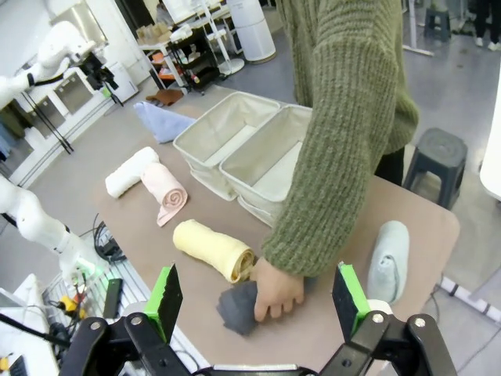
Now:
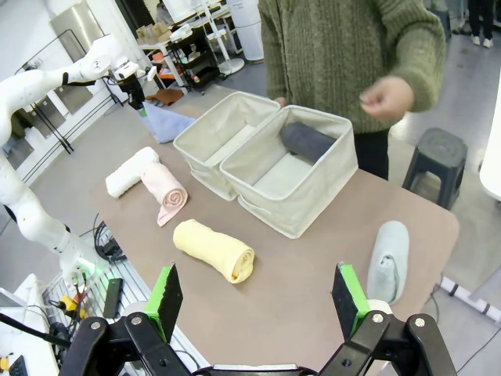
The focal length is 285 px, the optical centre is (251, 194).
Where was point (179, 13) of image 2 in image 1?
[179, 14]
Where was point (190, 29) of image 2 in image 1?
[190, 29]
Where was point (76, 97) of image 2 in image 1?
[76, 97]
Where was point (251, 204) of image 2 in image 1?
[251, 205]
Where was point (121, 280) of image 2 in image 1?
[121, 281]
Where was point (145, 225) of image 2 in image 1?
[145, 225]
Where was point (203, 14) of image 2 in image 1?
[203, 14]
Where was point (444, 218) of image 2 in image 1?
[444, 218]
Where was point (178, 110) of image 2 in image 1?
[178, 111]
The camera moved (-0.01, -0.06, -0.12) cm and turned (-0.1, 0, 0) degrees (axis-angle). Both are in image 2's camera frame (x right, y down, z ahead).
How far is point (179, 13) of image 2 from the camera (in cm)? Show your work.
Same point in image 1: (179, 14)
Lens distortion: too large to triangulate
Depth ≈ 264.1 cm
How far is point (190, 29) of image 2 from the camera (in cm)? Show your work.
Same point in image 1: (190, 29)
Lens distortion: too large to triangulate
Depth ≈ 275.1 cm
